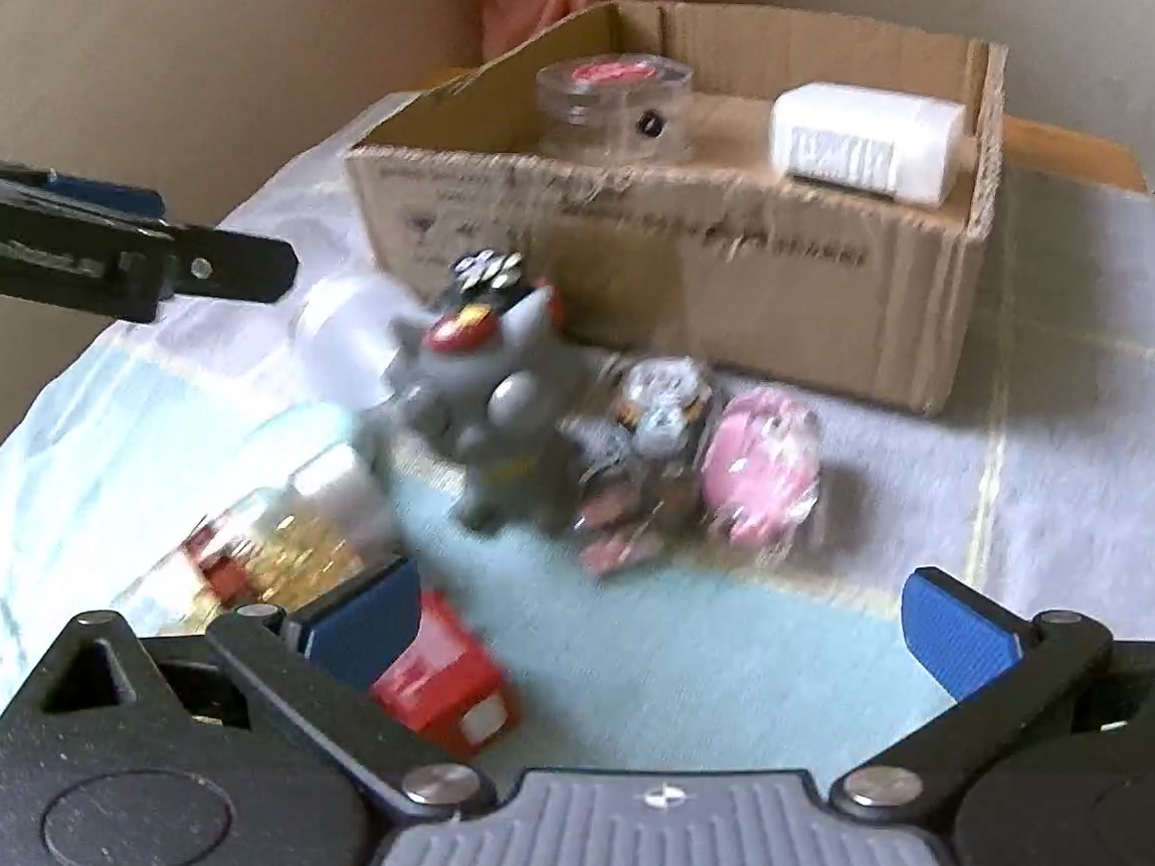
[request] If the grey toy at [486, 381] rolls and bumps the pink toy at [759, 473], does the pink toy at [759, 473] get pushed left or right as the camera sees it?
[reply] right
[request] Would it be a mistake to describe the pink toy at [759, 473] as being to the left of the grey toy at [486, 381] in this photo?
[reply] yes
